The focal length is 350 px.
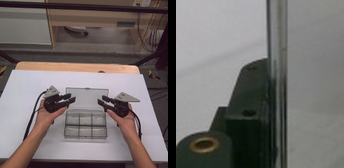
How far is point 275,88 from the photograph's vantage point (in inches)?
3.42

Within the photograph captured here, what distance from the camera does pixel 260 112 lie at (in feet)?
0.26

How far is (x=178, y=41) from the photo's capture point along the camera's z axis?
0.921ft

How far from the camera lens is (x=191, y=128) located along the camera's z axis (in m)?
0.22

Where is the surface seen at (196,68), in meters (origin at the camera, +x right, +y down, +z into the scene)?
(-0.046, -0.012, 0.261)

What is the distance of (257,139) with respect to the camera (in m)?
0.08

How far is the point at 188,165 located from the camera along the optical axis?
0.06 meters

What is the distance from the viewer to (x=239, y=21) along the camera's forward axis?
316 mm

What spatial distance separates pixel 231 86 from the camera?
0.25 metres

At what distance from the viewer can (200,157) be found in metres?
0.07
